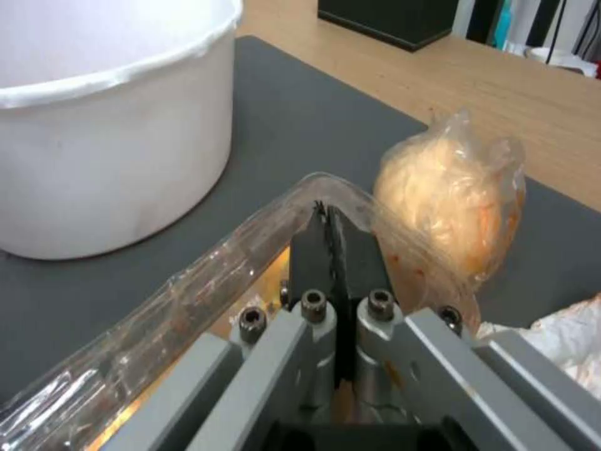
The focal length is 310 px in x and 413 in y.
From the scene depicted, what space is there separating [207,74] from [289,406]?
16.5cm

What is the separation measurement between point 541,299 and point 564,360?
4.4 centimetres

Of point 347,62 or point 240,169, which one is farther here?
point 347,62

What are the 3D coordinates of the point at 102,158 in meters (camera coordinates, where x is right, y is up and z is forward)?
(-0.109, 0.027, 0.164)

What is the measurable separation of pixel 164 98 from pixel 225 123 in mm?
68

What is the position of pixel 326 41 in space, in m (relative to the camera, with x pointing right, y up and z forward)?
(0.039, 0.213, 0.473)

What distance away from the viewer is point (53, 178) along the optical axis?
0.16 m

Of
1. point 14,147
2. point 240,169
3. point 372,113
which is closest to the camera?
point 14,147

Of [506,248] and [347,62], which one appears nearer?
[506,248]

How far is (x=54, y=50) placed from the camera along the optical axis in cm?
27.7

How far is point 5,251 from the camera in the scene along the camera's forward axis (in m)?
0.20

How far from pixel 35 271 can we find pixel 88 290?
1.59 inches

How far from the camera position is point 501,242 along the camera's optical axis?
178 mm

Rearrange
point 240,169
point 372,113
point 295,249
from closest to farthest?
point 295,249 → point 240,169 → point 372,113

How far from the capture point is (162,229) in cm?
21.7

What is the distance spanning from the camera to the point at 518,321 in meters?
0.17

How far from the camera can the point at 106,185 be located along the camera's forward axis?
0.572 ft

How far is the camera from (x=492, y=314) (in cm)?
17.5

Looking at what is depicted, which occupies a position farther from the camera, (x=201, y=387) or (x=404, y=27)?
(x=404, y=27)

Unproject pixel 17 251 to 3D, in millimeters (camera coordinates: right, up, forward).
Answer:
(-180, -14, 191)

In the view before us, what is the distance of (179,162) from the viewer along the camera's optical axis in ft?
0.66

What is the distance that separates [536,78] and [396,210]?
0.37 metres

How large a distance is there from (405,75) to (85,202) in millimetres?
376
